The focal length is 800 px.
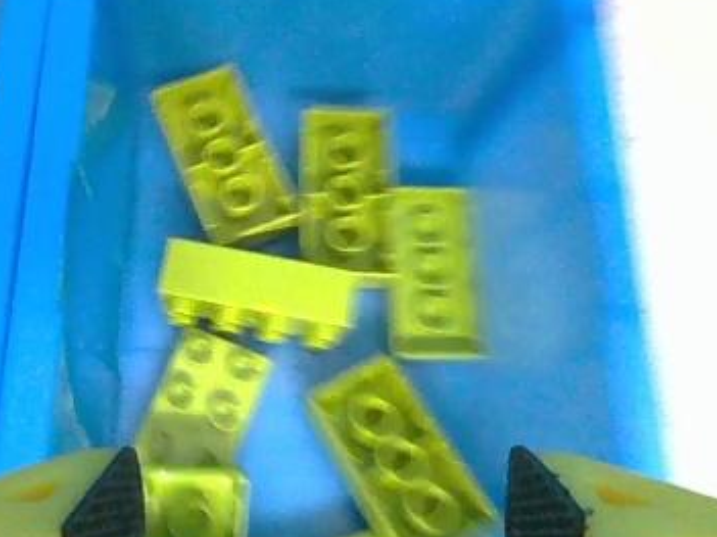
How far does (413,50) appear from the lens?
0.282 metres

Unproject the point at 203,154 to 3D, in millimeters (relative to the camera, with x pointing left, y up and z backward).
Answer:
(57, 42, -286)

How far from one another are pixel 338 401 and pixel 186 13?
14.0 centimetres

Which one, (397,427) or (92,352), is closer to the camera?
(92,352)

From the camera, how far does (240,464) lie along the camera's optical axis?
27.4cm

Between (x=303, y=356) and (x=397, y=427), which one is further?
(x=303, y=356)

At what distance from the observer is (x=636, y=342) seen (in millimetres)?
202

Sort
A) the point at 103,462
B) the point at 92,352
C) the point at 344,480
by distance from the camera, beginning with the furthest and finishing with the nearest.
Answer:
the point at 344,480, the point at 92,352, the point at 103,462

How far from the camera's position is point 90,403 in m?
0.233

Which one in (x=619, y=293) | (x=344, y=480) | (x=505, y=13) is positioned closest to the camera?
(x=619, y=293)

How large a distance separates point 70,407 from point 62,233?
0.044 metres

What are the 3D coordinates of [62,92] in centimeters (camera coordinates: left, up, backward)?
(7.3, 4.3, -18.9)

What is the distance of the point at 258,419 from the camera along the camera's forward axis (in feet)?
0.922

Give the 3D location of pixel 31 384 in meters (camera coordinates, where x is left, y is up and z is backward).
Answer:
(0.070, -0.025, -0.170)

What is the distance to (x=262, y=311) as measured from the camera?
0.865 feet

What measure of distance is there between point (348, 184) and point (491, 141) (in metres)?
0.054

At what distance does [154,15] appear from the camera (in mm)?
259

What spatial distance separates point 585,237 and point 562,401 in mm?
47

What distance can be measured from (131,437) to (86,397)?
0.049m

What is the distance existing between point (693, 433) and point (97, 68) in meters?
0.255

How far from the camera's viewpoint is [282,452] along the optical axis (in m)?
0.280

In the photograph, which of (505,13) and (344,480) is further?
(344,480)

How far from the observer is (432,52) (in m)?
0.283
